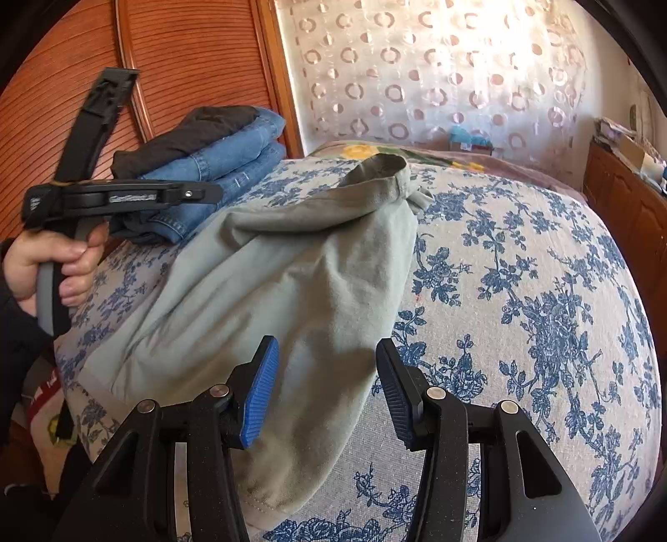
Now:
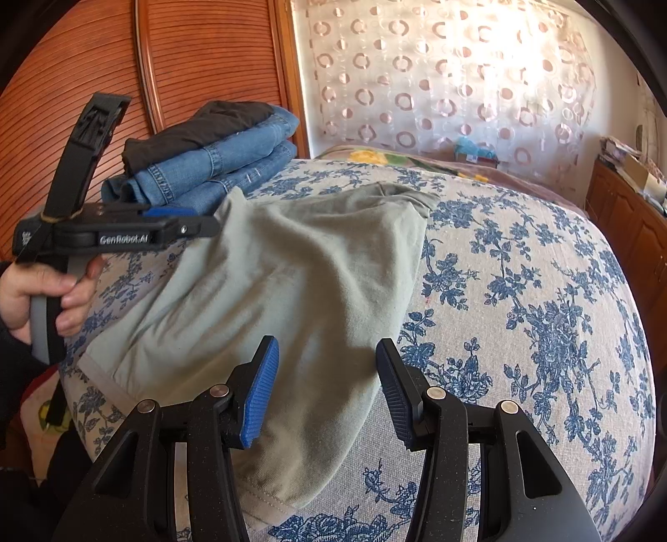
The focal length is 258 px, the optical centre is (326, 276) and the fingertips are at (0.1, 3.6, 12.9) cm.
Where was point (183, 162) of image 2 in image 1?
[170, 172]
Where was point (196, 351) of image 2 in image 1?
[187, 361]
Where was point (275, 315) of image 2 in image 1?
[262, 322]
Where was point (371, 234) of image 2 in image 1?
[363, 233]
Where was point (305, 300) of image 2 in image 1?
[294, 305]
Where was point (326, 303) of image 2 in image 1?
[315, 308]
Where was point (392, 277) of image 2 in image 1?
[385, 278]
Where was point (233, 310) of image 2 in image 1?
[222, 319]
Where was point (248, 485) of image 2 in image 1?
[239, 492]
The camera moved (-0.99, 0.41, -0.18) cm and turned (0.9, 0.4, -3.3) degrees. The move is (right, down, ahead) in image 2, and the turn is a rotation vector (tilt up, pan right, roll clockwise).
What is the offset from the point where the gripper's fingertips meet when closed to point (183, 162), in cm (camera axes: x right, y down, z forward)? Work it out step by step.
In image 1: (170, 172)
Lens distortion: too large to triangulate
Depth by eye: about 24.3 cm
Right of the camera: about -16.5 cm
Down from the camera: about -13.1 cm
Offset = (right, down, depth) - fingertips = (-16.5, -13.1, 24.3) - (0.1, 3.6, 12.9) = (-16.6, -16.7, 11.4) cm
Between the fingers? no
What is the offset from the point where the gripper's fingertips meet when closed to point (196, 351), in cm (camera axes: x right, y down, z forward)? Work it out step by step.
In image 1: (187, 361)
Lens distortion: too large to triangulate
Depth by eye: about 14.0 cm
Right of the camera: about -8.1 cm
Down from the camera: about 4.7 cm
Offset = (right, down, depth) - fingertips = (-8.1, 4.7, 14.0) - (0.1, 3.6, 12.9) = (-8.2, 1.1, 1.1) cm
Between the fingers? no
